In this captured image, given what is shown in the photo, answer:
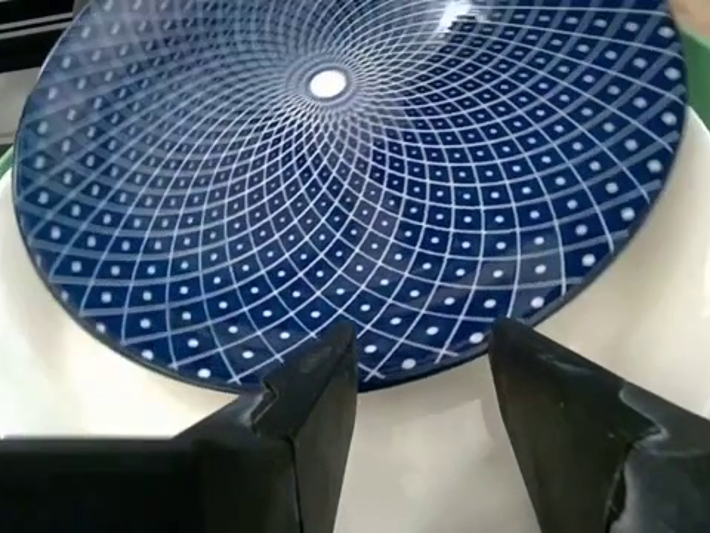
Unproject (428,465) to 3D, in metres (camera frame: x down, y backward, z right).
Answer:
(0.047, -0.111, 0.017)

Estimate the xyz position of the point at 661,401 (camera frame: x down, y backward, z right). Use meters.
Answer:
(0.019, -0.065, 0.043)

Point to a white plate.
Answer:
(675, 296)

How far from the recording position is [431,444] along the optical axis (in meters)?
0.114

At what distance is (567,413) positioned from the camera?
0.071 m

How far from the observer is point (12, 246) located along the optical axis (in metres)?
0.159

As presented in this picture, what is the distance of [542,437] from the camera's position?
80 mm

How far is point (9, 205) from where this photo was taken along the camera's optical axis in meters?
0.164

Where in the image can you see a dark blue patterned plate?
(352,176)

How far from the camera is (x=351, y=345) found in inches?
3.68

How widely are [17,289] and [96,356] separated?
35mm

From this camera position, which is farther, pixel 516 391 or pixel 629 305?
pixel 629 305

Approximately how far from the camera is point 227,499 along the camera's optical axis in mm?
40

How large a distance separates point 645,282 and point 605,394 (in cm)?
7.1

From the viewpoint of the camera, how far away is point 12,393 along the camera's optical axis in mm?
138

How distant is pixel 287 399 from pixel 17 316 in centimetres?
12.3

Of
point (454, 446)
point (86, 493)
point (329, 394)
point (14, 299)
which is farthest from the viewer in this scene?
point (14, 299)

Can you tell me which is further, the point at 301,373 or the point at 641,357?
the point at 641,357
